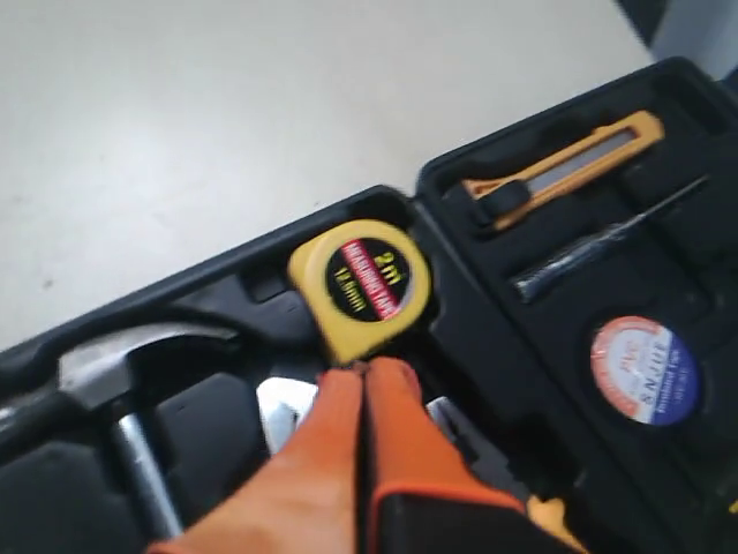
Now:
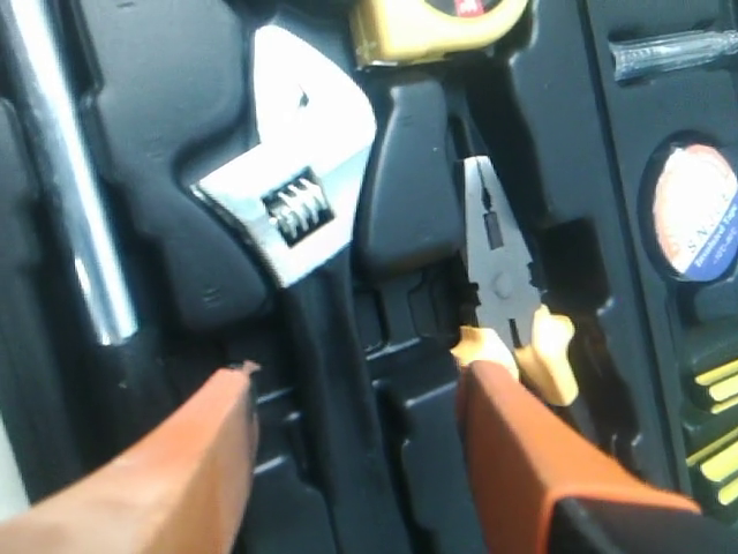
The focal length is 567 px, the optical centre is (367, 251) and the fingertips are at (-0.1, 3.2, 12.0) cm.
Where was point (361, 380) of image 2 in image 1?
out of view
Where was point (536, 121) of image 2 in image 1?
[464, 362]
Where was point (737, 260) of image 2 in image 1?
[702, 392]
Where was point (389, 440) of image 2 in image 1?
out of view
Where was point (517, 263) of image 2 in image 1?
[497, 467]
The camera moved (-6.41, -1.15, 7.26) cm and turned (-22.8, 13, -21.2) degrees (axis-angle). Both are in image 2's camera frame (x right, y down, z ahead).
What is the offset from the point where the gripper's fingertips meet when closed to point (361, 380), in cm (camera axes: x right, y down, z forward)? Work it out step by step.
In image 1: out of view, so can't triangulate
Estimated depth ≈ 14.5 cm
Right of the camera = (x − centre x) × depth / focal length = (361 − 367) × 14.5 / 567 = -0.2 cm
Down from the camera = (y − centre y) × depth / focal length = (380 − 251) × 14.5 / 567 = 3.3 cm
Offset = (right, down, depth) − fingertips = (-0.2, 3.3, 14.5) − (-0.1, 3.2, 12.0) = (-0.1, 0.1, 2.5) cm
Would closing now pinch that exact spot? no
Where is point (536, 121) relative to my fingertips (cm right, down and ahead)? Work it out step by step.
In image 1: (464, 362)
Lens distortion: small
Without the rotation = (464, 362) rotated by (22.8, -13, 21.2) degrees = (331, 141)
Shift in x = 331 − 536 = -205 px
Pixels from centre = 331 − 367 = -36 px
Depth = (focal length × move right − pixels from centre × move ahead) / shift = (567 × (-6.41) − (-36) × 7.26) / (-205) = (-3634.47 − (-261.36)) / (-205) = -3373.11 / (-205) = 16.5 cm
Right of the camera = (x − centre x) × depth / focal length = (536 − 367) × 16.5 / 567 = 4.9 cm
Down from the camera = (y − centre y) × depth / focal length = (121 − 251) × 16.5 / 567 = -3.8 cm
Offset = (right, down, depth) − fingertips = (4.9, -3.8, 16.5) − (-0.1, 3.2, 12.0) = (5.0, -7.0, 4.5) cm
Would closing now pinch that exact spot? no
